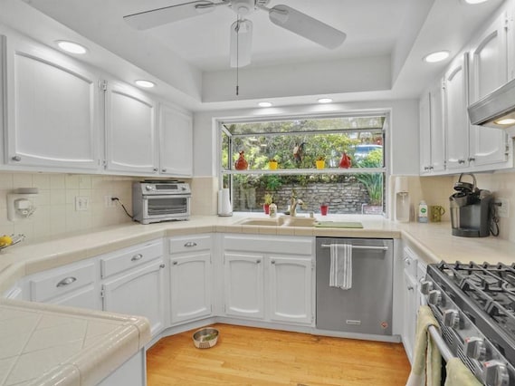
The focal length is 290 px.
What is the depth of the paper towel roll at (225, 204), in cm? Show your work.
Endpoints: (225, 188), (225, 216)
Physical span ≈ 31.1 cm
Apparent span = 216 - 188 = 28 px
Distance from the camera = focal length × physical span / apparent span = 290 × 31.1 / 28 = 322.1 cm
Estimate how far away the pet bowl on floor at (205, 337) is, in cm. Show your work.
Endpoints: (192, 337), (218, 337)
Physical span ≈ 21.1 cm
Apparent span = 218 - 192 = 26 px
Distance from the camera = focal length × physical span / apparent span = 290 × 21.1 / 26 = 235.3 cm
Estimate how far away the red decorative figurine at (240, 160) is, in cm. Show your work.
Endpoints: (241, 151), (241, 170)
Physical span ≈ 22.0 cm
Apparent span = 170 - 151 = 19 px
Distance from the camera = focal length × physical span / apparent span = 290 × 22.0 / 19 = 335.8 cm
